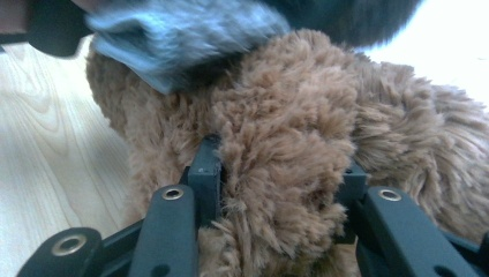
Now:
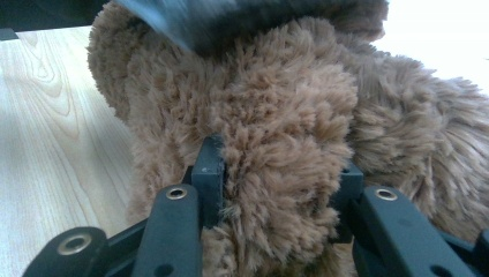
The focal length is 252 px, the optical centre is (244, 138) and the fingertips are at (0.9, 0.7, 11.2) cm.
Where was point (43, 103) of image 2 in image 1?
[30, 119]
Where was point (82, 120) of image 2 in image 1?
[72, 138]
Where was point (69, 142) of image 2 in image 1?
[58, 159]
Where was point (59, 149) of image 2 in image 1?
[47, 167]
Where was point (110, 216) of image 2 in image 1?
[102, 226]
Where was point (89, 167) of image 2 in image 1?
[78, 184]
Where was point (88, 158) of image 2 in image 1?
[77, 175]
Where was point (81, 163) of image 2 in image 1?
[69, 179]
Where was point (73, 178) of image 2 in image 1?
[60, 194]
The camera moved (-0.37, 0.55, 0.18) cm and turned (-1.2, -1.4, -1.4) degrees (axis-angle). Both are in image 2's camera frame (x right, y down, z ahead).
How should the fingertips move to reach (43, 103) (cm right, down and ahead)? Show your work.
In image 1: (30, 119)
Lens distortion: small
With the camera's turn undone = (30, 119) rotated by (1.2, 1.4, 1.4) degrees = (41, 109)
Parallax in y = 109 − 103 = 6 px, too small to triangulate
Depth by eye ≈ 24.8 cm
Right of the camera ≈ -20.0 cm
Down from the camera ≈ -3.5 cm
From the fingertips = (right, down, depth) − fingertips = (-20.0, -3.5, 24.8) − (0.9, 0.7, 11.2) = (-20.9, -4.2, 13.6) cm
Between the fingers? no
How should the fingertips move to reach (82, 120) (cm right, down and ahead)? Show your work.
In image 1: (72, 138)
Lens distortion: small
With the camera's turn undone = (72, 138) rotated by (1.2, 1.4, 1.4) degrees = (81, 129)
Parallax in y = 129 − 120 = 9 px, too small to triangulate
Depth by eye ≈ 23.4 cm
Right of the camera ≈ -15.2 cm
Down from the camera ≈ -1.6 cm
From the fingertips = (right, down, depth) − fingertips = (-15.2, -1.6, 23.4) − (0.9, 0.7, 11.2) = (-16.1, -2.3, 12.2) cm
Between the fingers? no
